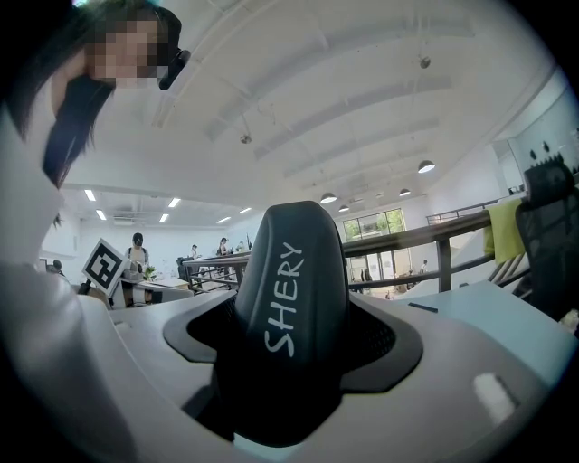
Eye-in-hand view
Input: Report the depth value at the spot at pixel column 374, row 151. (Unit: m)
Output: 3.53 meters
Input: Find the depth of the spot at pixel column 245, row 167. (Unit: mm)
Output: 3290 millimeters
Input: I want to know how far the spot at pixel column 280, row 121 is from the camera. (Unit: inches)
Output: 99 inches
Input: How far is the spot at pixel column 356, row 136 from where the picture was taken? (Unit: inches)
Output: 121 inches
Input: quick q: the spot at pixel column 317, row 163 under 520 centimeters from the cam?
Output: yes
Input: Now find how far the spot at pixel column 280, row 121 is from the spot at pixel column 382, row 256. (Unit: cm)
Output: 621 centimeters
